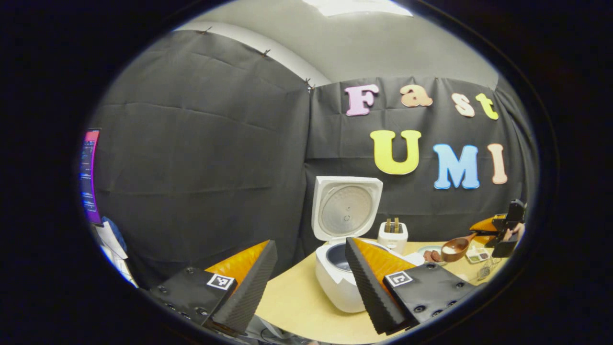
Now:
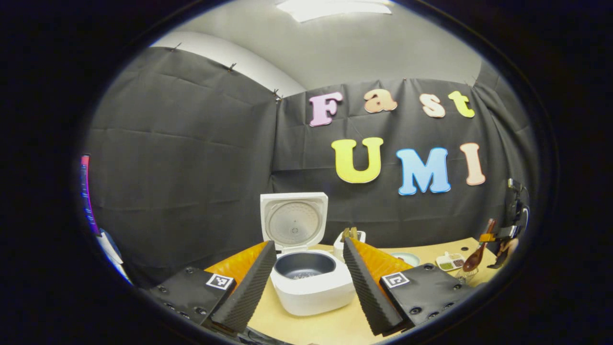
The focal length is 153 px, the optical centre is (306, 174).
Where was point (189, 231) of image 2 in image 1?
[214, 219]
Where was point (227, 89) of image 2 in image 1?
[262, 73]
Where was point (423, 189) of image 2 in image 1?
[456, 185]
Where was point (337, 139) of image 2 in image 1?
[376, 130]
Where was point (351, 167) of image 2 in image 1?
[390, 158]
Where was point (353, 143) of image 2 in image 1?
[392, 134]
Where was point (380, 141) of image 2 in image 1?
[418, 134]
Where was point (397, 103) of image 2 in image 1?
[432, 100]
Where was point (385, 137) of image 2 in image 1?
[422, 131]
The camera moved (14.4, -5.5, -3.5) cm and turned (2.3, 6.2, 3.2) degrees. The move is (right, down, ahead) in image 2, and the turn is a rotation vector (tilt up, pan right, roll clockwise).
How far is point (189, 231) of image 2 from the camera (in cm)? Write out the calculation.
In image 1: (214, 219)
Lens distortion: too large to triangulate
Depth ≈ 62.5 cm
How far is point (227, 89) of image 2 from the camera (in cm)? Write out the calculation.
In image 1: (262, 73)
Lens distortion: too large to triangulate
Depth ≈ 91.7 cm
